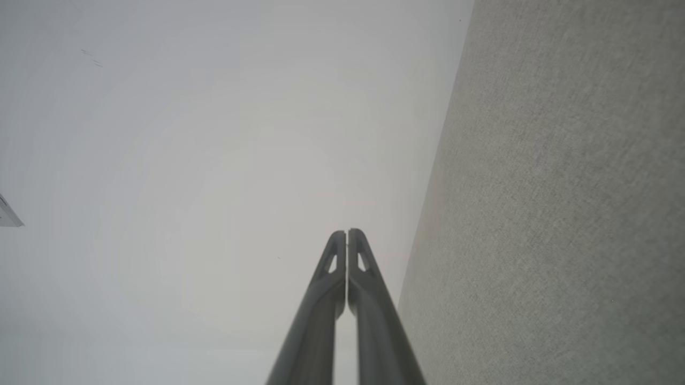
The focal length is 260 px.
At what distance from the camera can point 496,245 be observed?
8.55 inches

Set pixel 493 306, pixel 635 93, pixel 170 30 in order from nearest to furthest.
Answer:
1. pixel 635 93
2. pixel 493 306
3. pixel 170 30

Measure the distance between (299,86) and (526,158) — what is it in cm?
40.3

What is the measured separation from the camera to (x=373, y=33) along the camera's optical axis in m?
0.452

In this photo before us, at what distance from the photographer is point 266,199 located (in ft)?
1.911

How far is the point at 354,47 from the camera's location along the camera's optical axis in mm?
460

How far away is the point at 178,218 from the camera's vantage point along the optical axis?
0.593m

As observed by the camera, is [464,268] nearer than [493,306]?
No

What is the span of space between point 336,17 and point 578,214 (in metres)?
0.453

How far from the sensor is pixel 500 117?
0.221 metres

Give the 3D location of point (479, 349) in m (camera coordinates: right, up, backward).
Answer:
(0.126, -0.144, -0.236)

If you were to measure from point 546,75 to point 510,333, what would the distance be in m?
0.188

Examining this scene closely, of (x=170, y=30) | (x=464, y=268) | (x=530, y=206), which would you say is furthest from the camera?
(x=170, y=30)

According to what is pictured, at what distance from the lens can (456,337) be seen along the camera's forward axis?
0.283m

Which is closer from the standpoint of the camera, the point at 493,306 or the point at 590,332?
the point at 590,332

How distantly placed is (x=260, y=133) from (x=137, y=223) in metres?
0.369

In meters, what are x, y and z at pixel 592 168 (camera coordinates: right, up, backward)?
(0.134, 0.013, -0.136)

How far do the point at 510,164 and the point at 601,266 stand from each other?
3.73 inches

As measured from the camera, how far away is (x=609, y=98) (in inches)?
5.00

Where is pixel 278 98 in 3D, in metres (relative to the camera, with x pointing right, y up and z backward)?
(-0.119, 0.177, -0.491)

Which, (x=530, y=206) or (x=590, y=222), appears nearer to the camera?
(x=590, y=222)

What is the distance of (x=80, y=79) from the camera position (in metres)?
0.454

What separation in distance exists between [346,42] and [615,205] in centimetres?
44.6
